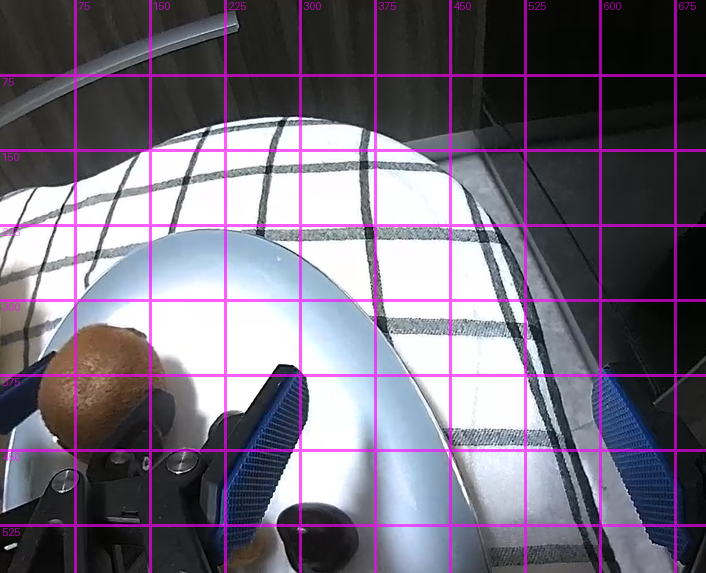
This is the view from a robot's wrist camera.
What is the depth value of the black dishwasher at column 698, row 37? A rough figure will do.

22 cm

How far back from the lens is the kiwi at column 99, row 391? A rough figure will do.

16 cm

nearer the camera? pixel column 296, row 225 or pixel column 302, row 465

pixel column 302, row 465

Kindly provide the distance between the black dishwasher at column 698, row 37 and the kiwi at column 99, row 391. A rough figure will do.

42 cm

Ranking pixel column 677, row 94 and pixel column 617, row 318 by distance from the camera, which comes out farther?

pixel column 617, row 318

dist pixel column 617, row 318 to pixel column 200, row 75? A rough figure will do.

74 cm

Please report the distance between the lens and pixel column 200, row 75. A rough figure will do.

68 cm

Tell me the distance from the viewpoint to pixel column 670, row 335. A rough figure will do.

38 cm

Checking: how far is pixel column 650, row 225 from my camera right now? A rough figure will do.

37 cm

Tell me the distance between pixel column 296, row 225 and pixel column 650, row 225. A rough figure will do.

34 cm

